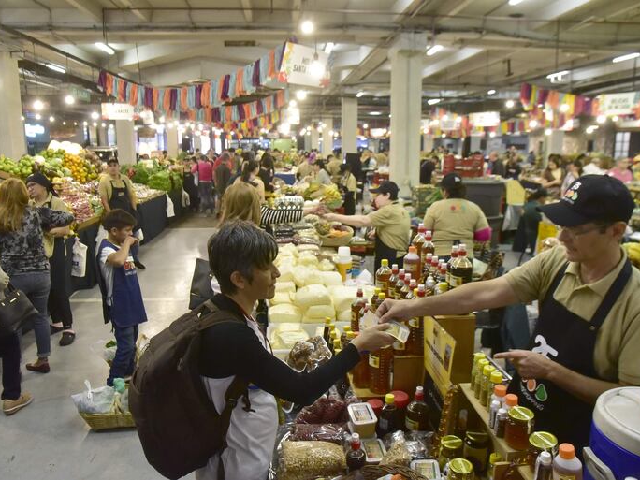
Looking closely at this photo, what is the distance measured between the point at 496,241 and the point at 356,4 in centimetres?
585

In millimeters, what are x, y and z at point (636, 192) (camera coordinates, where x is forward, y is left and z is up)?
(8845, -5658, 853)

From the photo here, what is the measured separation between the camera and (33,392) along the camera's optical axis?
14.5ft

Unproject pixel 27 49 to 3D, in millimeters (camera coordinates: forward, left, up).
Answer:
(11097, 6822, 4454)

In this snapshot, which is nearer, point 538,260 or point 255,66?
point 538,260

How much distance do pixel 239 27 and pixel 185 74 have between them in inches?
298

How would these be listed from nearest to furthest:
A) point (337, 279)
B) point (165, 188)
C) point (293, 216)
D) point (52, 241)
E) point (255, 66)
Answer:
1. point (337, 279)
2. point (52, 241)
3. point (293, 216)
4. point (255, 66)
5. point (165, 188)

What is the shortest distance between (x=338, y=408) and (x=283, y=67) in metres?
5.44

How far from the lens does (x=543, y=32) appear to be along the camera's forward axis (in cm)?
1177

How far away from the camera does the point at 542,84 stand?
69.1 ft

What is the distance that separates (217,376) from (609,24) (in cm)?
1396

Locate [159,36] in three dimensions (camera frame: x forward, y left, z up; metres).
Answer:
(10.68, 3.57, 4.52)

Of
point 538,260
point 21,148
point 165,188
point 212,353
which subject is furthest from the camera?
point 165,188

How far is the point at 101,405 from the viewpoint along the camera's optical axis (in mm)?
3807

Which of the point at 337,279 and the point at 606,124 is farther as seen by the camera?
the point at 606,124

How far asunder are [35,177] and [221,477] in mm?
4591

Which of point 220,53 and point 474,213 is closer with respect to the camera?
point 474,213

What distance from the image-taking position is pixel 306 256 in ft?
16.1

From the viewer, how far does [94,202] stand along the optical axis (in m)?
8.40

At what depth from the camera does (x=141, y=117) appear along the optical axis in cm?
1453

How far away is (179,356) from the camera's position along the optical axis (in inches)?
60.0

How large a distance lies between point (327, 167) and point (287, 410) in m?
13.7

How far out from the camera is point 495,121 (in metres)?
19.2
